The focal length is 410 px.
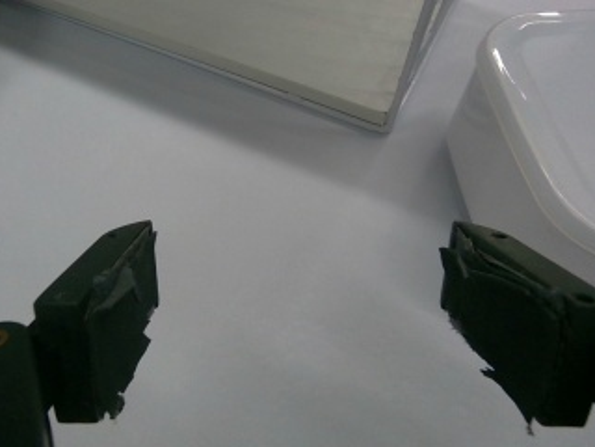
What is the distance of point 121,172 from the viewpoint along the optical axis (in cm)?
21.7

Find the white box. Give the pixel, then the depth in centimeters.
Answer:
(579, 131), 16.4 centimeters

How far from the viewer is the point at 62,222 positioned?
199 mm

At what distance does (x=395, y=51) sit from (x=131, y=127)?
0.168m

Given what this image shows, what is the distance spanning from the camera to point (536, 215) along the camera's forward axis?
0.161 metres

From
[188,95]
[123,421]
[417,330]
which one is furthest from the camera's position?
[188,95]

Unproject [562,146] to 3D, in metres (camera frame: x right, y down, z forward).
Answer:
(0.098, -0.029, 0.157)

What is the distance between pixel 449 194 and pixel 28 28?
308mm

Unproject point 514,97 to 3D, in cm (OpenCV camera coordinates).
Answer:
(8.6, -5.0, 16.9)

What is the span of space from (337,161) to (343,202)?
0.027m

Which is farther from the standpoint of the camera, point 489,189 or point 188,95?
point 188,95

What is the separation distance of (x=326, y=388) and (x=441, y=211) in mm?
107

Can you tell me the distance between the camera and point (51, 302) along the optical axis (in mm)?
61

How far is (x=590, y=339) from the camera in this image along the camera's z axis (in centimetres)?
6.8

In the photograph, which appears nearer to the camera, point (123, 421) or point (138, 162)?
point (123, 421)

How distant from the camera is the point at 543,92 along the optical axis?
0.568ft

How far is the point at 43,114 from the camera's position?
0.236 metres

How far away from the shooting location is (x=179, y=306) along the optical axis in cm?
18.1
